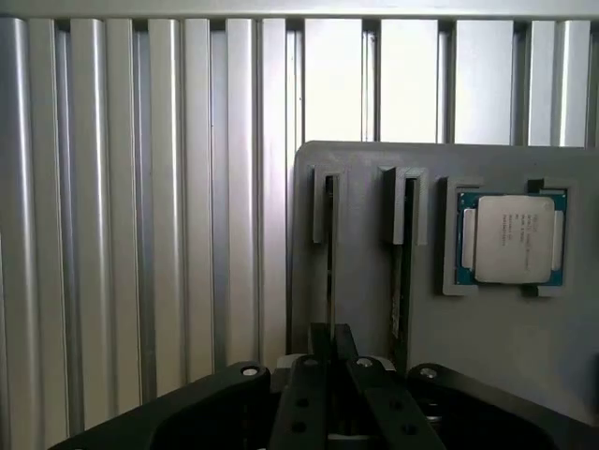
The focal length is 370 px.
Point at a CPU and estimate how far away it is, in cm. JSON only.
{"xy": [510, 238], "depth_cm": 17.3}
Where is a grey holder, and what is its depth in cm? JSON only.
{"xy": [360, 301], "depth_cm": 18.8}
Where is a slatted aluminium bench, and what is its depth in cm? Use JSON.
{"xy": [140, 234], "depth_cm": 19.6}
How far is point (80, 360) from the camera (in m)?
0.198
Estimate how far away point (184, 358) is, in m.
0.198
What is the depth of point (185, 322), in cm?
19.8
